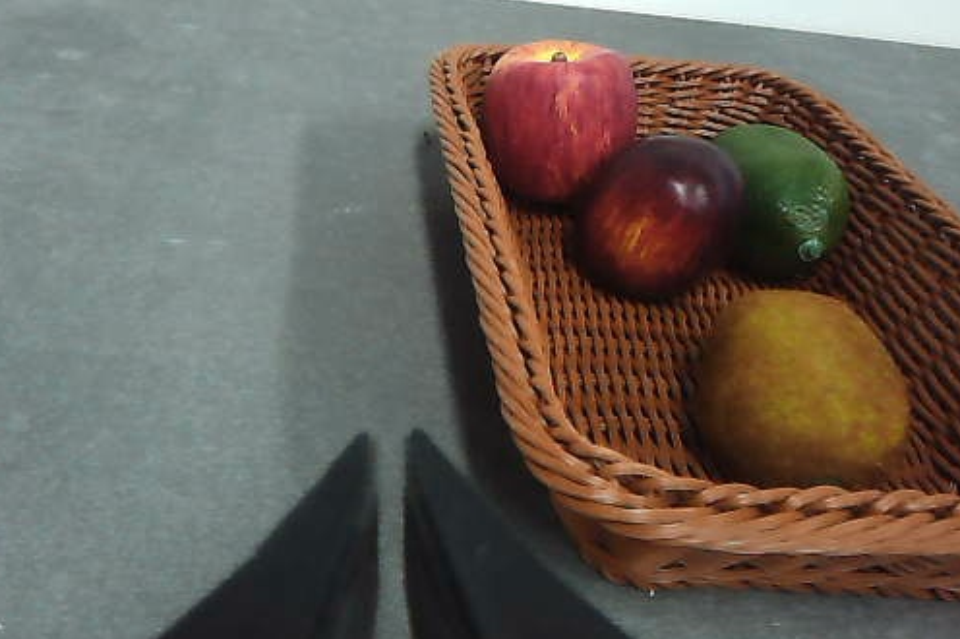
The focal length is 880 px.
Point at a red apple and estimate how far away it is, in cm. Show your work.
Position in the image: (560, 95)
Edge pixels: (559, 41), (559, 202)
Size in pixels = 202 - 41 = 161 px
Actual size ~ 7.2 cm
Distance from the camera = focal length * actual size / size in pixels = 880 * 7.2 / 161 = 39.4 cm
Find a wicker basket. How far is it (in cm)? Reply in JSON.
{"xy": [591, 363], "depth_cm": 31.8}
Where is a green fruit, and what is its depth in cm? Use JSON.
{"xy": [796, 198], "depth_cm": 35.1}
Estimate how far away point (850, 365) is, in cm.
25.7
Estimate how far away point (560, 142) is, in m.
0.37
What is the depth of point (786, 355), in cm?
26.1
